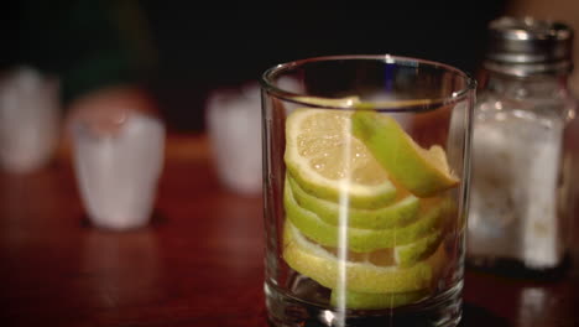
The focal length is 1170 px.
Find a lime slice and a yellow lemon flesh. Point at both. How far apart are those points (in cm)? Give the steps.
Lime slice: pixel (359, 234), depth ≈ 40.1 cm
Yellow lemon flesh: pixel (334, 159), depth ≈ 40.2 cm
Difference in the image plane ≈ 2.7 cm
Depth difference = 40.2 − 40.1 = 0.1 cm
Straight-line distance = √(difference in the image plane² + depth difference²) = √(2.7² + 0.1²) = 2.7 cm
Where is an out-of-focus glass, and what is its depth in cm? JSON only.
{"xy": [119, 167], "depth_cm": 55.8}
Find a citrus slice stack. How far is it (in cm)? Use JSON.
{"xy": [365, 207], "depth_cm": 39.9}
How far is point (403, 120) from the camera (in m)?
0.402
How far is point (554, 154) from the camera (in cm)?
47.7
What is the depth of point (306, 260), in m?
0.412
